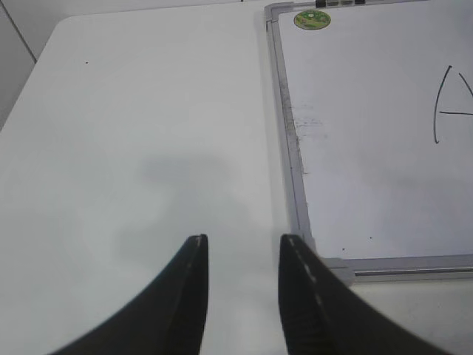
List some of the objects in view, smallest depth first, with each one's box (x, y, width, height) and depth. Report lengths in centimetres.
1. whiteboard: [279, 0, 194, 259], 37.3 cm
2. green oval magnet: [294, 10, 37, 20], 55.9 cm

